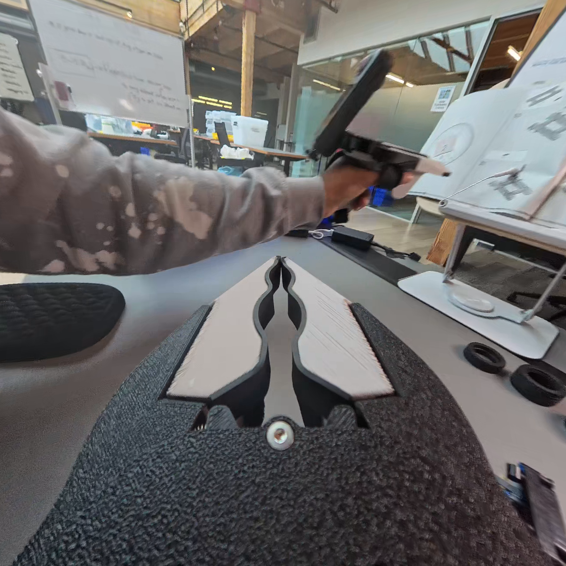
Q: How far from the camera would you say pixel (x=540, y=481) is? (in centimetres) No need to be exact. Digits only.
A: 16
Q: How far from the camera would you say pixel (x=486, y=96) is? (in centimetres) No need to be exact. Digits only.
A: 41
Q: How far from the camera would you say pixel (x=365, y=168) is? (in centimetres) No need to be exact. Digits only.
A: 32
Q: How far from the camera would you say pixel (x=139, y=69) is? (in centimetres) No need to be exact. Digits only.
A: 180
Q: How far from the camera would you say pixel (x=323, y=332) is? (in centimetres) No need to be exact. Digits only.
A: 8
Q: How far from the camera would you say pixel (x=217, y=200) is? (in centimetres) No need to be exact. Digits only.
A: 28
